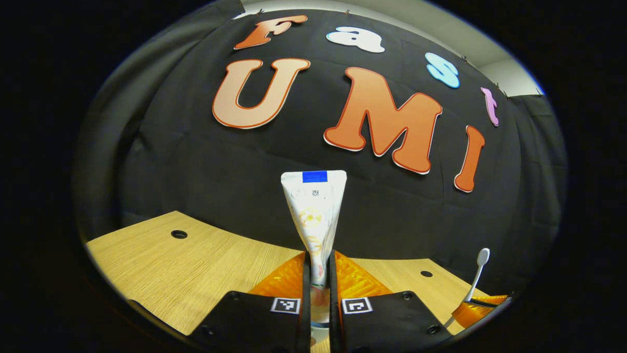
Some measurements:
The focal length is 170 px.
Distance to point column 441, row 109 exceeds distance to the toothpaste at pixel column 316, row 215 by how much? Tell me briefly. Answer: About 14.1 inches.
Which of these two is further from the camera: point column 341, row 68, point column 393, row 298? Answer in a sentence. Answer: I'd go with point column 341, row 68.
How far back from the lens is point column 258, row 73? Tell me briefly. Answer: 18.4 inches from the camera.
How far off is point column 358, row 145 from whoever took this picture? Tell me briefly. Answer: About 19.1 inches from the camera.
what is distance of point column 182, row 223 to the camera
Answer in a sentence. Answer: That's 18.0 inches.
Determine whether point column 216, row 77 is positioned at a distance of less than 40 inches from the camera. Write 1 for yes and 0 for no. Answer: 1
